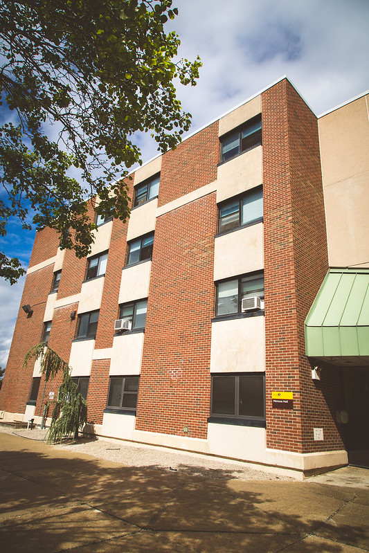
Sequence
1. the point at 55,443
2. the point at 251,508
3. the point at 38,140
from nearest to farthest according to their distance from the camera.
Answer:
the point at 251,508, the point at 38,140, the point at 55,443

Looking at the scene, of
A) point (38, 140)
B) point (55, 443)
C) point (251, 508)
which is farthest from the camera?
point (55, 443)

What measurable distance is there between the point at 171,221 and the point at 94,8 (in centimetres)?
991

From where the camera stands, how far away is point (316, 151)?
45.5 ft

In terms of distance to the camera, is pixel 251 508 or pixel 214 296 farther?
pixel 214 296

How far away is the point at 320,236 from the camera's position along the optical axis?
493 inches

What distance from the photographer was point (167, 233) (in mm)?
15195

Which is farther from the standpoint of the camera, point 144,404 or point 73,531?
point 144,404

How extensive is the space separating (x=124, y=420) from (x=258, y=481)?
702 cm

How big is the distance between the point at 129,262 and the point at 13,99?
9870 millimetres

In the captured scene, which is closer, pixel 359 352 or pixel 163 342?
pixel 359 352

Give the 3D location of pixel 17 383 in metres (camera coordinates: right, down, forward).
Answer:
(-10.25, 6.59, 21.25)

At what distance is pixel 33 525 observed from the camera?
4602 mm

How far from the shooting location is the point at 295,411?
9.25 metres

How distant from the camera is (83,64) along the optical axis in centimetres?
704

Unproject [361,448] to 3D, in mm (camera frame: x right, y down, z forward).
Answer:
(5814, 5677, 11391)

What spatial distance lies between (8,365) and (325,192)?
2177cm

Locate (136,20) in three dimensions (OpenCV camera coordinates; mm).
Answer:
(-801, -4293, 5797)

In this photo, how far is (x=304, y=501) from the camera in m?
6.38

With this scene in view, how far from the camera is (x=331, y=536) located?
15.8ft

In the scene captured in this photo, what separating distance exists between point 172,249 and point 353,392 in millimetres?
8548

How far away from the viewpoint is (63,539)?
165 inches

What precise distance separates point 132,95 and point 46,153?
333 cm
